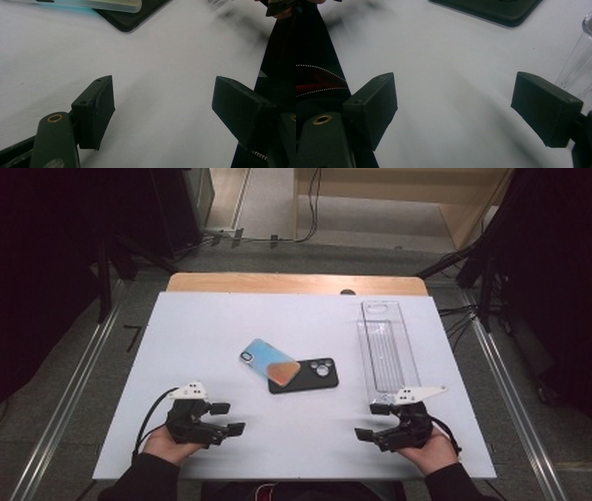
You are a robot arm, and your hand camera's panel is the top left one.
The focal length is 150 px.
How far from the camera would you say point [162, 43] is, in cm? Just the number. 20.1
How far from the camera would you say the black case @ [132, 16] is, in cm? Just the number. 19.0
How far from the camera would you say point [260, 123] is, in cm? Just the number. 6.7
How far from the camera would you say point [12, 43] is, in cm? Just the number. 13.0
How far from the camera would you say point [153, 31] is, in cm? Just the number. 20.6
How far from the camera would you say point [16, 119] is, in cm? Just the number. 10.7
